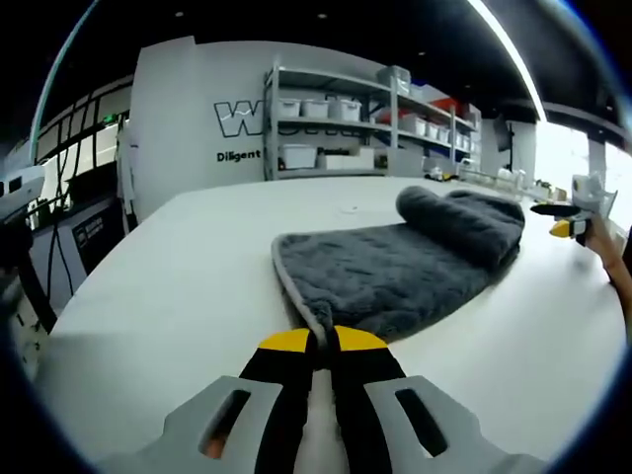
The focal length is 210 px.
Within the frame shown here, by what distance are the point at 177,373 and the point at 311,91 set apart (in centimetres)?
299.0

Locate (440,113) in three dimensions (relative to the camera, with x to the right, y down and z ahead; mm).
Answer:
(2018, -2075, 2634)

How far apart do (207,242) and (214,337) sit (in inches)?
7.47

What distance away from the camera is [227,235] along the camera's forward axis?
0.296m

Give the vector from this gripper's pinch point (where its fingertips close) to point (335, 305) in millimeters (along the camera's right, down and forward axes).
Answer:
(12, -6, 8)

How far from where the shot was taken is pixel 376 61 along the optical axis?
2.491 meters

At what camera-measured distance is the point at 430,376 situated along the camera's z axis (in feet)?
0.286

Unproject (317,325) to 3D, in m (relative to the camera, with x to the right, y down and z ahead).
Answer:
(-0.002, 0.051, 0.114)

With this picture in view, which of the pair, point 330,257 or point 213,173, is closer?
point 330,257

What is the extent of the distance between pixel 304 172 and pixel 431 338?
2180mm

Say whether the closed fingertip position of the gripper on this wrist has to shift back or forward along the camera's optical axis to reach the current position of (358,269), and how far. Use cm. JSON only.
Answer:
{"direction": "forward", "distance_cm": 5.5}

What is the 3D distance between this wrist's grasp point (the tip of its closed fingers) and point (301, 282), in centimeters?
3.8

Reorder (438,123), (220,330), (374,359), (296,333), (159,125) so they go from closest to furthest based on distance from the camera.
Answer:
(374,359) < (296,333) < (220,330) < (159,125) < (438,123)

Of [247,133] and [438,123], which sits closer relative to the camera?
[247,133]

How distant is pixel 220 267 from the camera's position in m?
0.210

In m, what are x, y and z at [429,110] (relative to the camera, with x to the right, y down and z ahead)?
(1.784, -2.084, 2.646)

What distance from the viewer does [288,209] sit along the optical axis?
428 millimetres

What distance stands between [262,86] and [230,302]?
2761 millimetres

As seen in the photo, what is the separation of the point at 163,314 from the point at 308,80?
8.644ft

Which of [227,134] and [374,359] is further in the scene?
[227,134]

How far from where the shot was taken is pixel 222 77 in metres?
1.754

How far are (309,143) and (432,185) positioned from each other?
203.4cm

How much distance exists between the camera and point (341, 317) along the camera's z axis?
0.408 feet

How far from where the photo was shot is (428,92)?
3145mm

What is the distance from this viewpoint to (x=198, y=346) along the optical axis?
10.8 cm

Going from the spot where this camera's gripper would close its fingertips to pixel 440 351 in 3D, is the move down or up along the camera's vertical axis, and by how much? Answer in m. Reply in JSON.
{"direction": "down", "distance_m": 0.023}

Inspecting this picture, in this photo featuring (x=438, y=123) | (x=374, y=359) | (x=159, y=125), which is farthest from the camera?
(x=438, y=123)
